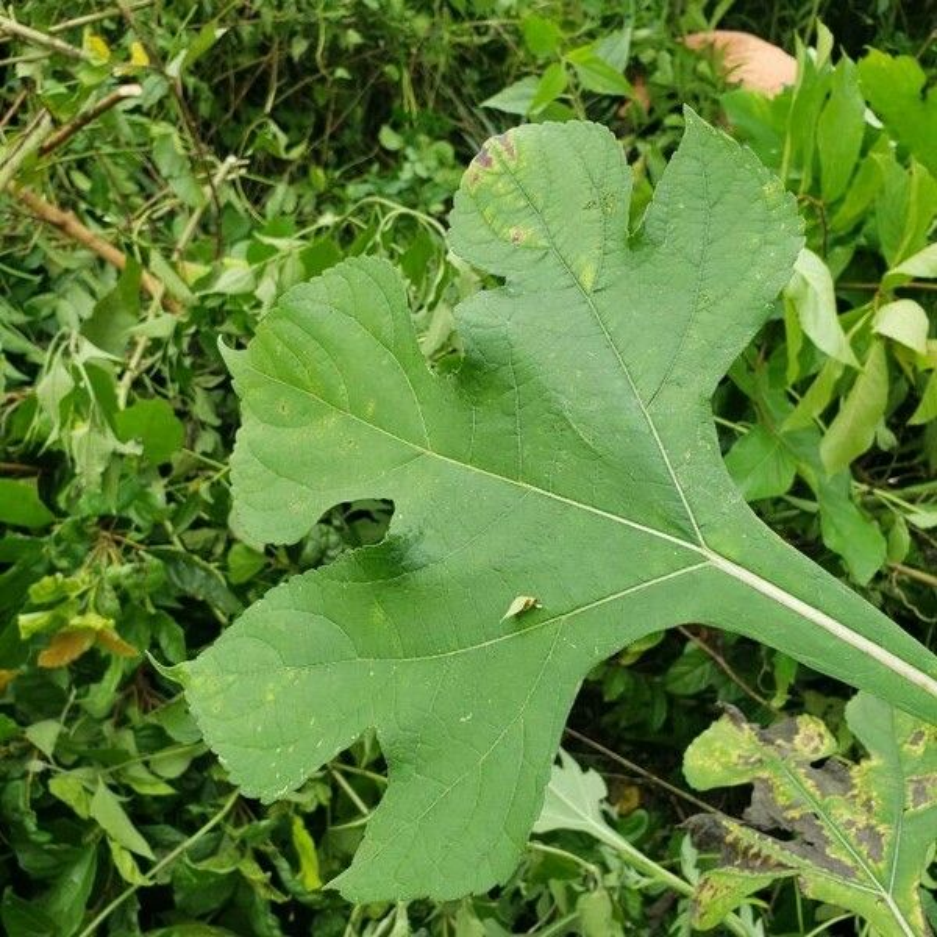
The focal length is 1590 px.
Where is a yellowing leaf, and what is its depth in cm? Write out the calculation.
Location: (67, 647)
Endpoints: (38, 662), (96, 631)
Size in the image = √((96 − 38)² + (662 − 631)²) = 66 px
Actual size ≈ 4.1 cm
Depth = focal length × actual size ÷ size in the image = 1590 × 4.1 ÷ 66 = 98.8 cm
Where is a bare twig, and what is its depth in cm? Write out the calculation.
Location: (88, 239)
Endpoints: (10, 186), (180, 306)
Size in the image = √((180 − 10)² + (306 − 186)²) = 208 px
Actual size ≈ 15.4 cm
Depth = focal length × actual size ÷ size in the image = 1590 × 15.4 ÷ 208 = 117.7 cm
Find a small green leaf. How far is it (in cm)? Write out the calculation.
Location: (840, 131)
Endpoints: (833, 200), (848, 60)
Size in the image = √((848 − 833)² + (200 − 60)²) = 141 px
Actual size ≈ 9.7 cm
Depth = focal length × actual size ÷ size in the image = 1590 × 9.7 ÷ 141 = 109.4 cm
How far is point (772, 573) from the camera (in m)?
0.866
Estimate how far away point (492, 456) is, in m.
0.858
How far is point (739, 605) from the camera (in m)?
0.863
